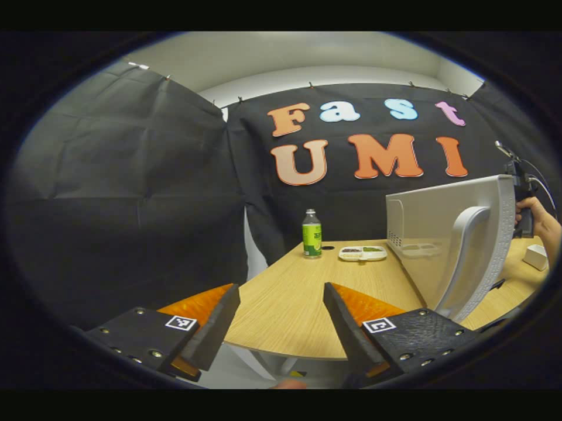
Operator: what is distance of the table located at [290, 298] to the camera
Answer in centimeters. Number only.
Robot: 33.5
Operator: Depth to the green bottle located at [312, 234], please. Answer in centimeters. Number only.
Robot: 60.5
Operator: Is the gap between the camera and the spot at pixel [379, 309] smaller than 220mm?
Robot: Yes
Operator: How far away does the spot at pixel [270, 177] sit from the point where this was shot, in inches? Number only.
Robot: 44.6
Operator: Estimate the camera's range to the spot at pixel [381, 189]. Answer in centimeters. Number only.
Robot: 85.4
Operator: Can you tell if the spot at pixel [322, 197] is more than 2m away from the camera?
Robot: No
